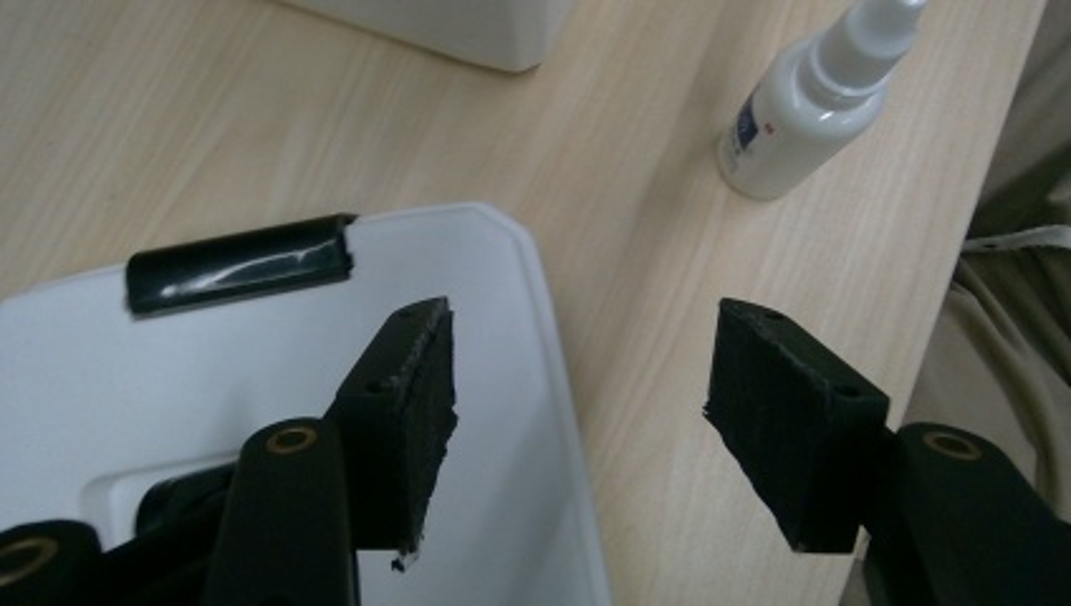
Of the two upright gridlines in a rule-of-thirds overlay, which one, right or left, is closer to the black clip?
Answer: left
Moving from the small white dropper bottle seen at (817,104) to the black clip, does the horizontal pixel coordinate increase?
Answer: no
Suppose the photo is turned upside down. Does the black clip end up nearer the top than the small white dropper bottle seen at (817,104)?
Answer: yes
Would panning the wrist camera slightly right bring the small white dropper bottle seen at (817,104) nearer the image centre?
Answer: yes
